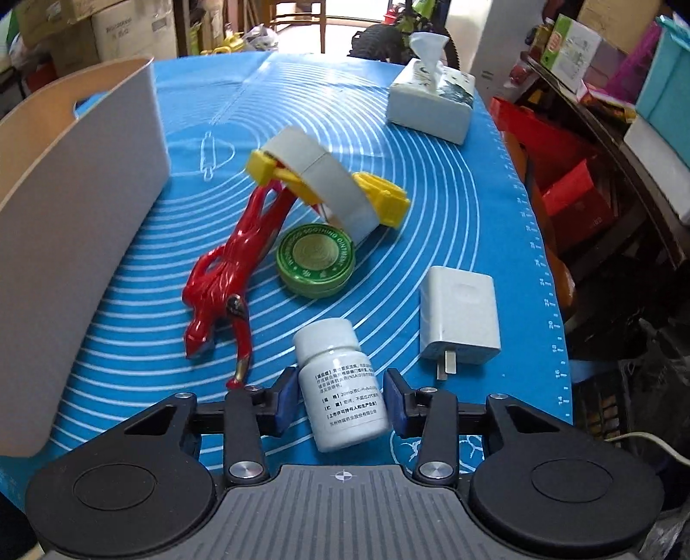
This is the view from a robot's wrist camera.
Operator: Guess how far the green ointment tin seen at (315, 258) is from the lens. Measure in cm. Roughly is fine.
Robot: 19 cm
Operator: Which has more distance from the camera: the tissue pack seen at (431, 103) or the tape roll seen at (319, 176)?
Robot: The tissue pack
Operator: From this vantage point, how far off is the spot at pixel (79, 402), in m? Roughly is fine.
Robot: 0.15 m
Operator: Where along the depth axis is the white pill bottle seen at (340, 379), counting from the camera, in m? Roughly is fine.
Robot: 0.12 m
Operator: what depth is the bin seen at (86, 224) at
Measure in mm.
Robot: 144 mm
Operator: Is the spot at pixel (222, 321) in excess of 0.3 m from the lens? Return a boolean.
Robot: False
